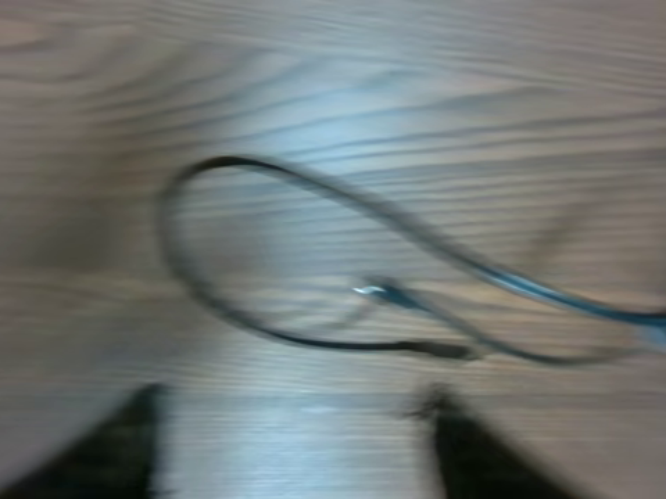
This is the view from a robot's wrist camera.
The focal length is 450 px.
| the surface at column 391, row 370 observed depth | 283 mm. |
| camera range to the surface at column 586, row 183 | 289 mm. |
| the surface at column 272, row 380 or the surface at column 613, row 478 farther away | The surface at column 613, row 478. |
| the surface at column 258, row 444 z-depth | 272 mm. |
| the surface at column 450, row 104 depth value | 260 mm. |
